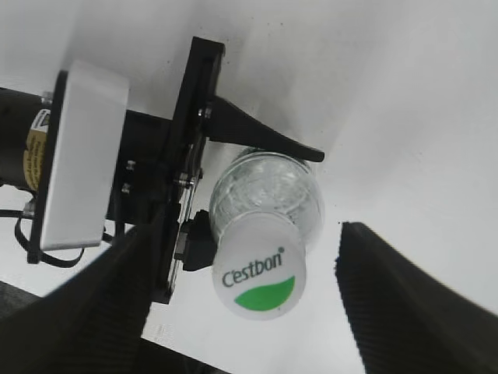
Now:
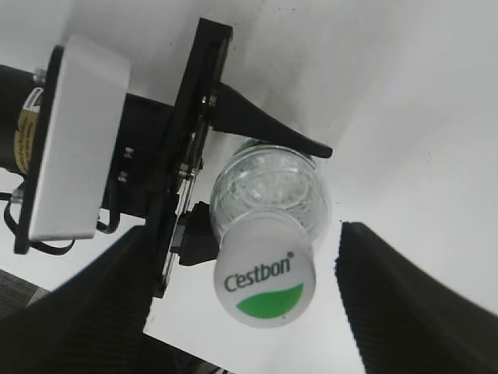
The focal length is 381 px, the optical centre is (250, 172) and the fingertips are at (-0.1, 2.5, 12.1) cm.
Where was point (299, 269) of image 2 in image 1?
[291, 262]
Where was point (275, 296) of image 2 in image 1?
[269, 289]
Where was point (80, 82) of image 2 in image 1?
[84, 103]
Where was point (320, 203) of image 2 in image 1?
[313, 204]
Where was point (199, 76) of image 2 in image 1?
[195, 91]
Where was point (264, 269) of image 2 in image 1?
[258, 265]
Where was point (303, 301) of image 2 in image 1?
[295, 293]
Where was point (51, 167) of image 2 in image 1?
[60, 180]
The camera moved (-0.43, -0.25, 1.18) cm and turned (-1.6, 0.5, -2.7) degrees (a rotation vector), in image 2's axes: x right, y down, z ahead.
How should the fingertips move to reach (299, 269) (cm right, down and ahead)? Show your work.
In image 1: (291, 262)
Lens distortion: small
Corrected for the turn = (291, 262) rotated by (1.6, -0.5, 2.7) degrees = (283, 253)
Parallax in x = 283 - 299 = -16 px
Pixels from centre = 283 - 250 = 33 px
Depth = (focal length × move right - pixels from centre × move ahead) / parallax = (381 × (-0.43) - 33 × 1.18) / (-16) = (-163.83 - 38.94) / (-16) = -202.77 / (-16) = 12.7 cm
Right of the camera = (x - centre x) × depth / focal length = (299 - 250) × 12.7 / 381 = 1.6 cm
Down from the camera = (y - centre y) × depth / focal length = (269 - 172) × 12.7 / 381 = 3.2 cm
From the fingertips = (right, down, depth) - fingertips = (1.6, 3.2, 12.7) - (-0.1, 2.5, 12.1) = (1.7, 0.7, 0.6) cm
Between the fingers? yes
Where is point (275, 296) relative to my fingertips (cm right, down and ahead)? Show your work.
In image 1: (269, 289)
Lens distortion: small
Corrected for the turn = (269, 289) rotated by (1.6, -0.5, 2.7) degrees = (260, 278)
Parallax in y = 278 - 296 = -18 px
Pixels from centre = 278 - 172 = 106 px
Depth = (focal length × move down - pixels from centre × move ahead) / parallax = (381 × (-0.25) - 106 × 1.18) / (-18) = (-95.25 - 125.08) / (-18) = -220.33 / (-18) = 12.2 cm
Right of the camera = (x - centre x) × depth / focal length = (275 - 250) × 12.2 / 381 = 0.8 cm
Down from the camera = (y - centre y) × depth / focal length = (296 - 172) × 12.2 / 381 = 4.0 cm
From the fingertips = (right, down, depth) - fingertips = (0.8, 4.0, 12.2) - (-0.1, 2.5, 12.1) = (0.9, 1.5, 0.1) cm
Between the fingers? maybe
